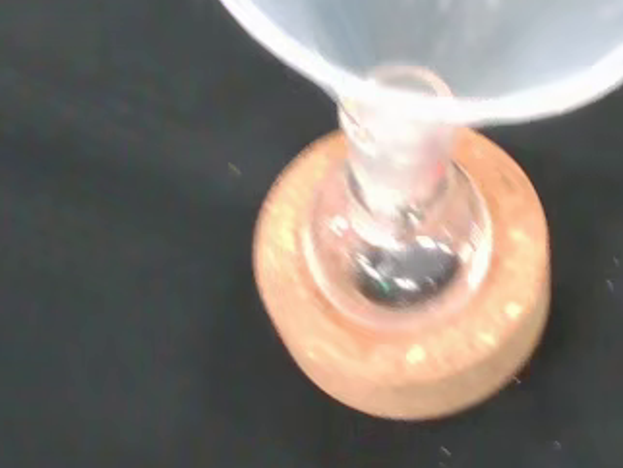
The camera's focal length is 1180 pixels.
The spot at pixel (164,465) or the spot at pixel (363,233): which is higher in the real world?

the spot at pixel (363,233)

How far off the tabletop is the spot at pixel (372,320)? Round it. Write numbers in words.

three centimetres

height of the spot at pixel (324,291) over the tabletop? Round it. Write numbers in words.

three centimetres

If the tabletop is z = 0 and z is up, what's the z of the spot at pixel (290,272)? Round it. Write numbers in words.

three centimetres

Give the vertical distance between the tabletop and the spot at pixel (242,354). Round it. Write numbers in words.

zero centimetres

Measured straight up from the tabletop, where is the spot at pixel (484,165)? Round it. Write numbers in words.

three centimetres

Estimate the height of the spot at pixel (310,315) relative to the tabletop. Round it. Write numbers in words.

three centimetres

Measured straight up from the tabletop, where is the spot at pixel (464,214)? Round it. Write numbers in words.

four centimetres

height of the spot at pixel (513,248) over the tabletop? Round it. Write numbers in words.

three centimetres

